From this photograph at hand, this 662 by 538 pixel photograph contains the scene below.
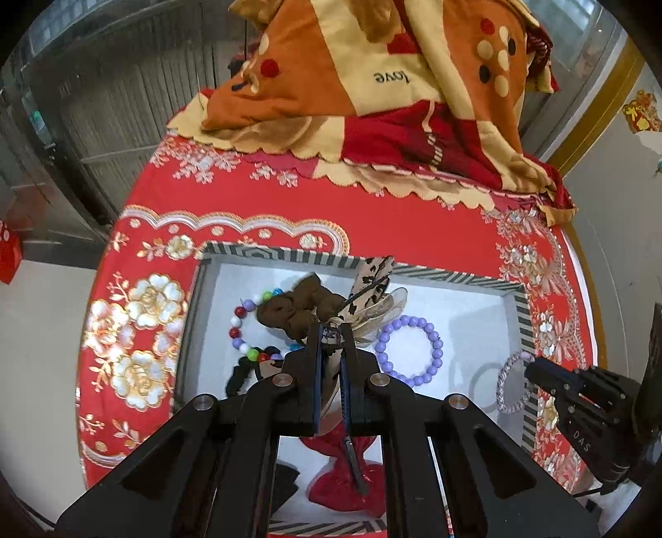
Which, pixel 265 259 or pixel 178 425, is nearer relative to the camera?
pixel 178 425

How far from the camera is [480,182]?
33.9 centimetres

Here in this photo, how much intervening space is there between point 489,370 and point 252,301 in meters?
0.250

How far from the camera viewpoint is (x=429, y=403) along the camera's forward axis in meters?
0.068

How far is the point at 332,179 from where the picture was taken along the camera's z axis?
28.8 cm

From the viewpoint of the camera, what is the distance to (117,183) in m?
0.677

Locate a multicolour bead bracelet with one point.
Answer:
[244, 327]

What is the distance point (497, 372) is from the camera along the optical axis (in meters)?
0.217

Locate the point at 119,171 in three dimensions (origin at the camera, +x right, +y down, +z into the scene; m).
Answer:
(-0.738, -0.352, 0.628)

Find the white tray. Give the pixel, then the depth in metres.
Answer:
[290, 253], 0.205 metres

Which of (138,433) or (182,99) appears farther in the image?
(182,99)

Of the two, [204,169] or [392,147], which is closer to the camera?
[204,169]

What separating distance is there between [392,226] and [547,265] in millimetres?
294

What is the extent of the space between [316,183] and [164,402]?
276mm

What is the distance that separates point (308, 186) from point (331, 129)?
8.6 centimetres

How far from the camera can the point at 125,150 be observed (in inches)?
21.77

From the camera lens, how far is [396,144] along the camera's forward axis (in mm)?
302

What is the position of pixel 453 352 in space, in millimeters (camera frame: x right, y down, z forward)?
(124, 81, 221)

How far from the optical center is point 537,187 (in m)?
0.348
